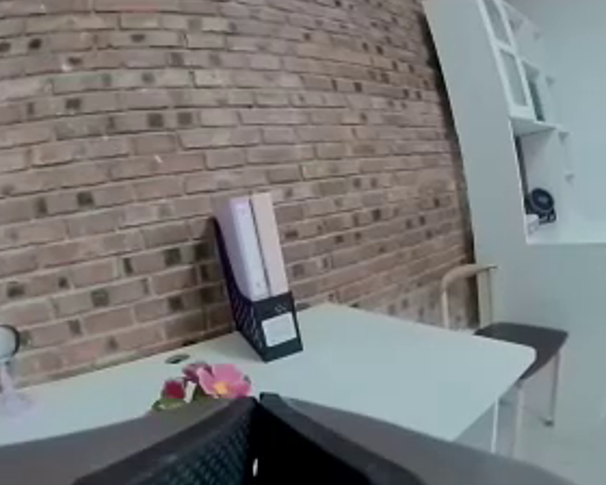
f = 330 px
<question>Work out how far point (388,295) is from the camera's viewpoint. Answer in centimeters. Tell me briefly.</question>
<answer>Approximately 118.8 cm.</answer>
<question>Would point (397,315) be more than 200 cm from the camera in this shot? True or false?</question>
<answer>False.</answer>
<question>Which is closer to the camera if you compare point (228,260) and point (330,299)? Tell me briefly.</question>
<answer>Point (228,260) sits closer.</answer>
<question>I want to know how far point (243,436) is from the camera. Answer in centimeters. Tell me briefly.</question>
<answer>It's 9.5 cm away.</answer>
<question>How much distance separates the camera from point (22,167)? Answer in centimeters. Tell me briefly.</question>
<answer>Estimated at 58.2 cm.</answer>
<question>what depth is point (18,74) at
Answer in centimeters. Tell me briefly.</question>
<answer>Around 56.3 cm.</answer>
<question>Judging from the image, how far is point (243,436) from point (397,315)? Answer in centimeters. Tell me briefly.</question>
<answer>The distance is about 119.6 cm.</answer>
